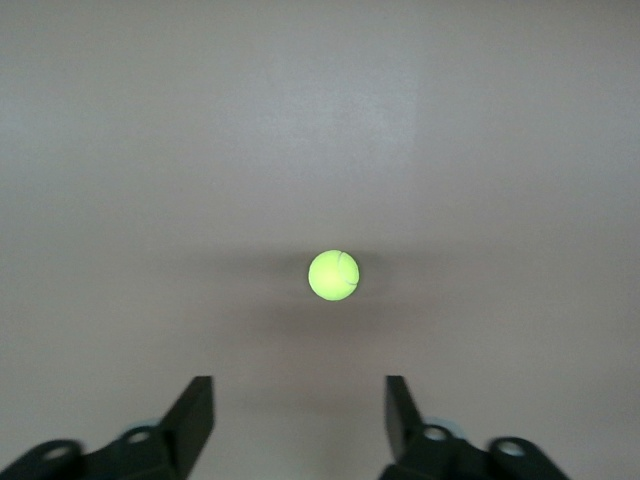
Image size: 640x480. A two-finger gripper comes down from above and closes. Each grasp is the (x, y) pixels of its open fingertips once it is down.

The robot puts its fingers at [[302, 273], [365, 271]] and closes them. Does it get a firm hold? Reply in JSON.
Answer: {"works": true}

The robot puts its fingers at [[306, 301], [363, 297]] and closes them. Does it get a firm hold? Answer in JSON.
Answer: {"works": false, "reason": "slips"}

